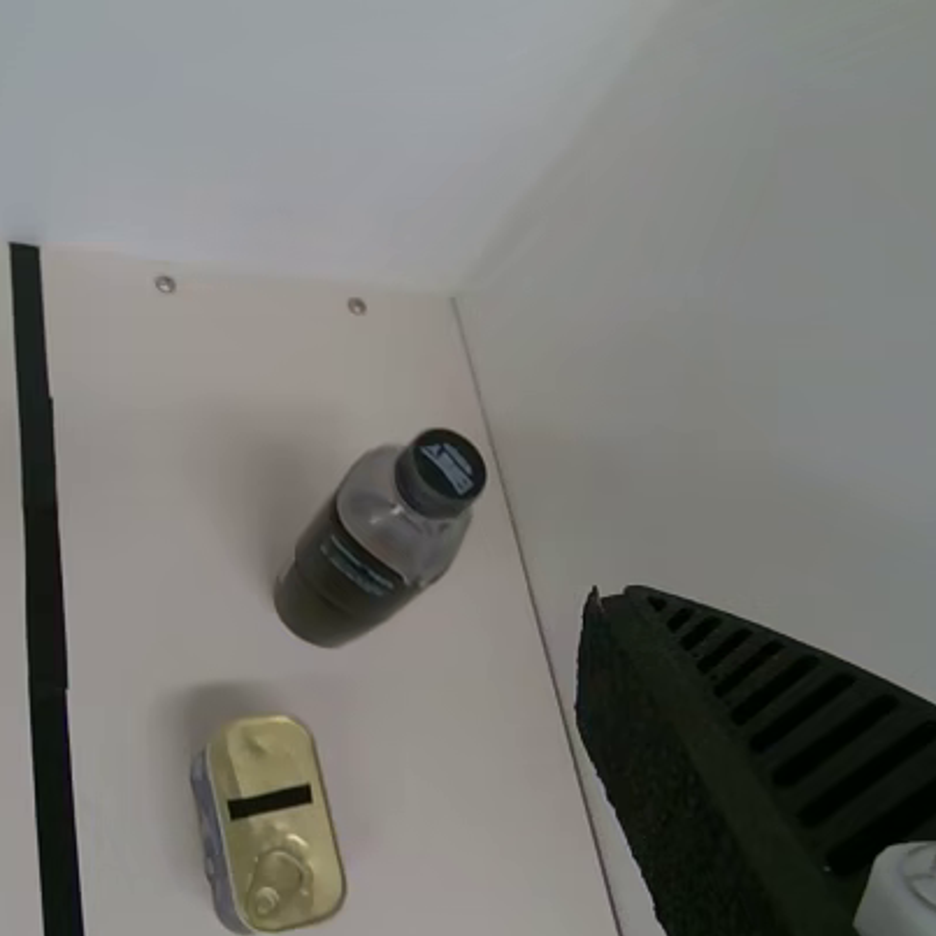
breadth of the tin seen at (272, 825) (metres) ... 0.062
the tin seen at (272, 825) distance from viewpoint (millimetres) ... 437
